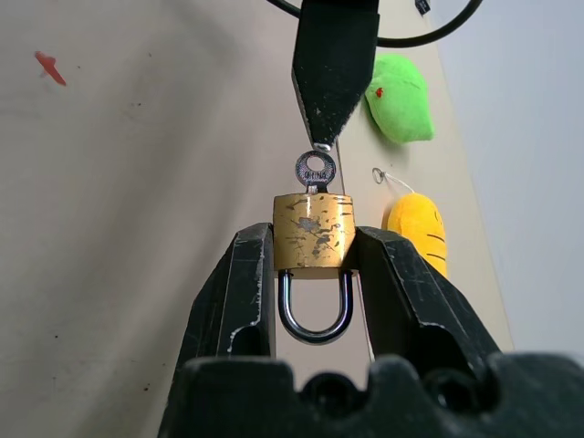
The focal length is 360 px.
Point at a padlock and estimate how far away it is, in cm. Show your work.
Position in the image: (315, 219)
Endpoints: (312, 150), (317, 343)
Size in pixels = √((317 − 312)² + (343 − 150)²) = 193 px
Actual size ≈ 6.0 cm
Depth = focal length × actual size ÷ size in pixels = 360 × 6.0 ÷ 193 = 11.2 cm
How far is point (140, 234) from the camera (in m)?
0.155
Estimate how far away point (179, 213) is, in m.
0.172
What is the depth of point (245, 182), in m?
0.206
